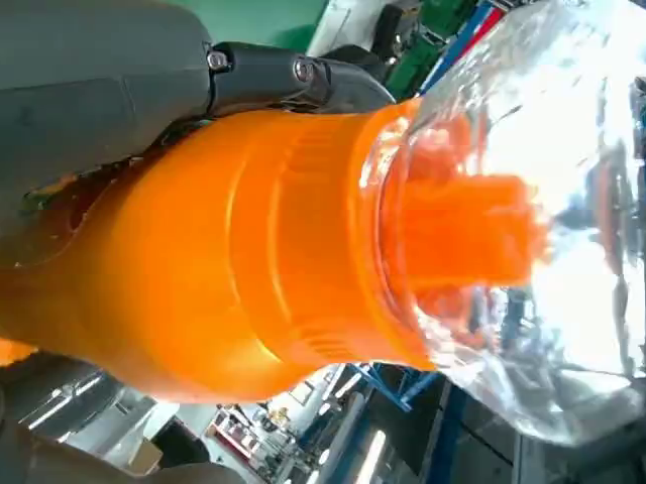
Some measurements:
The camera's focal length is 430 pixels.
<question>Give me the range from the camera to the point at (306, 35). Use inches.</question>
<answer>Roughly 27.6 in.</answer>
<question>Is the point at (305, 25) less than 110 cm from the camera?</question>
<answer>Yes</answer>
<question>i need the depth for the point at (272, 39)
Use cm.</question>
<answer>62.1 cm, roughly.</answer>
